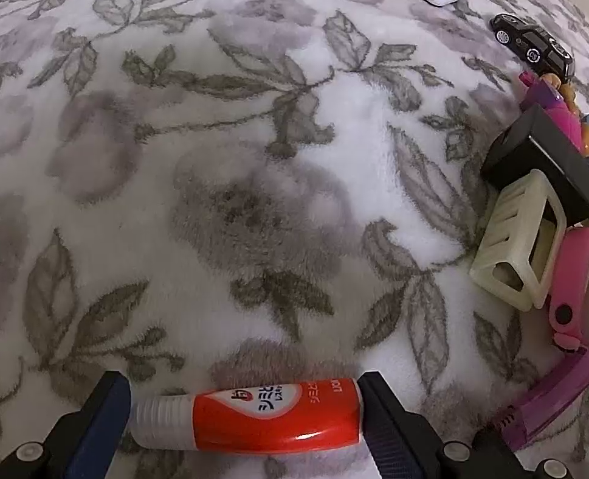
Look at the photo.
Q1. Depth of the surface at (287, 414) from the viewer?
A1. approx. 10.4 cm

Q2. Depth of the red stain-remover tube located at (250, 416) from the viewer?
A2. approx. 10.4 cm

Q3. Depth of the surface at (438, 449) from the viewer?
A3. approx. 7.5 cm

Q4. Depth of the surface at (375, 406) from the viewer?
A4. approx. 9.8 cm

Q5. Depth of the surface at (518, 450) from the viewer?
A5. approx. 12.5 cm

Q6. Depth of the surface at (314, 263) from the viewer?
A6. approx. 14.0 cm

